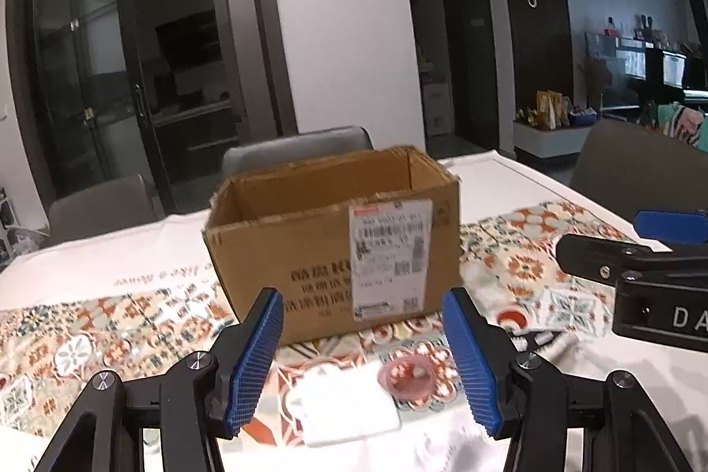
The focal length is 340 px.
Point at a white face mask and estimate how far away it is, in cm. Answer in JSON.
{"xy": [459, 469], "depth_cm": 19.6}
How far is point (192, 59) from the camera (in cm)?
303.6
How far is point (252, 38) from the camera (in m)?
1.42
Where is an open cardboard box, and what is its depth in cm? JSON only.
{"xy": [333, 240], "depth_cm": 29.6}
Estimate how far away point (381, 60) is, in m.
1.46
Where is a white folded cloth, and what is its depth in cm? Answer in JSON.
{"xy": [347, 409], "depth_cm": 26.1}
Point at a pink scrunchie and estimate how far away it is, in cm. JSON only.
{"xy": [412, 377], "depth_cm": 28.5}
